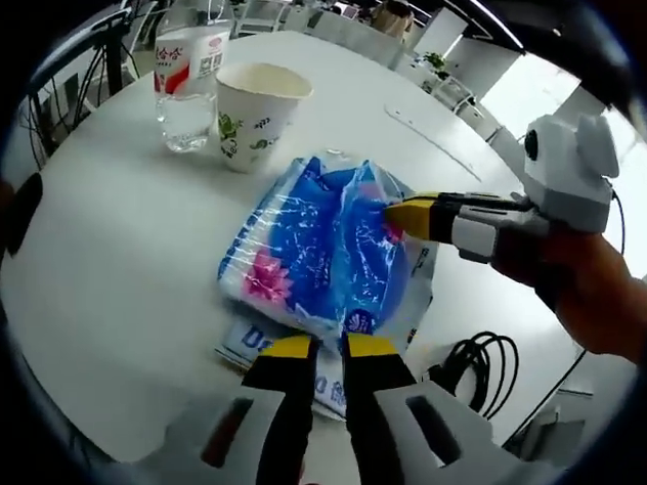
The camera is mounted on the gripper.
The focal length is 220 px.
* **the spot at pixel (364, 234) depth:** 0.152 meters.
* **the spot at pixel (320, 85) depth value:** 0.317 meters.
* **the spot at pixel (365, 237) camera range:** 0.151 meters.
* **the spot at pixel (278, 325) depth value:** 0.121 meters.
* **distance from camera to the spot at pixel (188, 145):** 0.154 meters.
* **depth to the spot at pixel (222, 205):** 0.153 meters.
